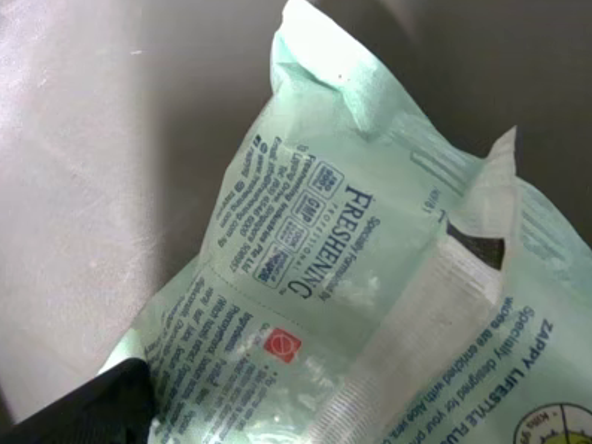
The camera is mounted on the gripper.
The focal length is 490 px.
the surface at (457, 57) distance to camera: 9.5 cm
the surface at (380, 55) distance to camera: 9.6 cm
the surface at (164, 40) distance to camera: 10.1 cm
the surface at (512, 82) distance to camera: 9.4 cm
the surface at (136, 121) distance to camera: 10.4 cm
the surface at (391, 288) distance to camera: 7.6 cm
